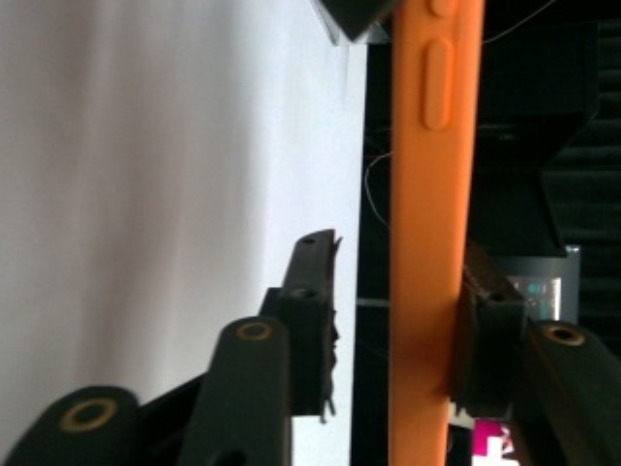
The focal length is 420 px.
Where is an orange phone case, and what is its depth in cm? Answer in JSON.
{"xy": [427, 265], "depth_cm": 7.9}
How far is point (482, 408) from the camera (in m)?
0.079
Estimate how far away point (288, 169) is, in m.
0.260
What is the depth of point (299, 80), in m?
0.277
